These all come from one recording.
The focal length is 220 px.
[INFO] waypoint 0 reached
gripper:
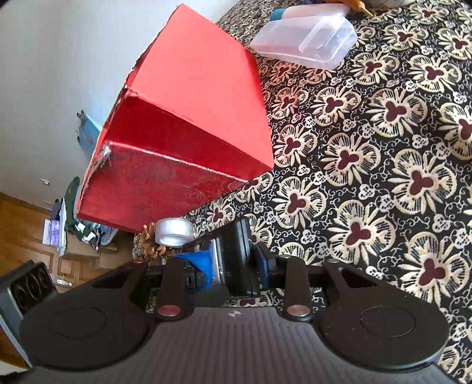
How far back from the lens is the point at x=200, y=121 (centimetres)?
About 13.5 cm from the camera.
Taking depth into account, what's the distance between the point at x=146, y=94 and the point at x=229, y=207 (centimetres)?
12.8 cm or so.
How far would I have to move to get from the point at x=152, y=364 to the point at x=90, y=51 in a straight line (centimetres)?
Straight line: 84.2 cm.
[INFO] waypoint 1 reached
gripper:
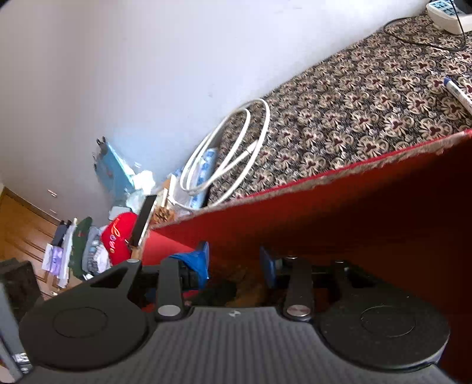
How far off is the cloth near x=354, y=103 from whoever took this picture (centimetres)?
Looks like 26.4 cm.
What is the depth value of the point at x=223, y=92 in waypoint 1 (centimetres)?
The point at x=223, y=92 in waypoint 1 sits about 49.6 cm away.
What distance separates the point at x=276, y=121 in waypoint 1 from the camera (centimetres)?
Its depth is about 38.2 cm.
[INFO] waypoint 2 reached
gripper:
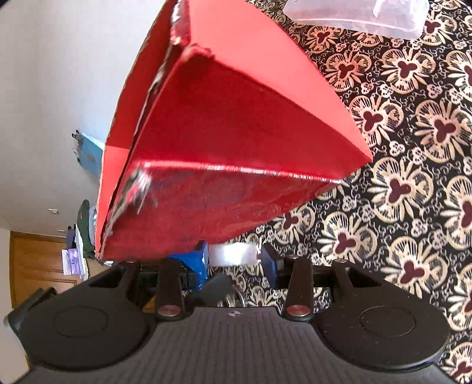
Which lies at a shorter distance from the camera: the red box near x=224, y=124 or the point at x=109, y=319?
Should be the point at x=109, y=319.
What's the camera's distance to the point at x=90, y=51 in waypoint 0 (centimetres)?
It's 50.4 cm away.
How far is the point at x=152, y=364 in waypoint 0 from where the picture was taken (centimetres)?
Maybe 3.5 cm.
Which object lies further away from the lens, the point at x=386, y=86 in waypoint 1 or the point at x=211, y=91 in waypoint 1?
The point at x=211, y=91 in waypoint 1, I'd say.
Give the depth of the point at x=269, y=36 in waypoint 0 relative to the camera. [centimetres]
Maybe 20.3 cm.
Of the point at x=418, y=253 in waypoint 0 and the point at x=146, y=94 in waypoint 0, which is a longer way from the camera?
It's the point at x=146, y=94 in waypoint 0.
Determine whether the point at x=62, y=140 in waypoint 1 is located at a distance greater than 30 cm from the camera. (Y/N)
Y
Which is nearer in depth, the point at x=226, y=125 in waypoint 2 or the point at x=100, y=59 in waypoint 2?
The point at x=226, y=125 in waypoint 2 sits closer.
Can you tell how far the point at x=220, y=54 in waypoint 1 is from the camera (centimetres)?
The point at x=220, y=54 in waypoint 1 sits about 41.1 cm away.
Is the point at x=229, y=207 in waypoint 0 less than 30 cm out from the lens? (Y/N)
Y
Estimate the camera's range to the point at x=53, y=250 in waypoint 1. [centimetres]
Roughly 80.6 cm.
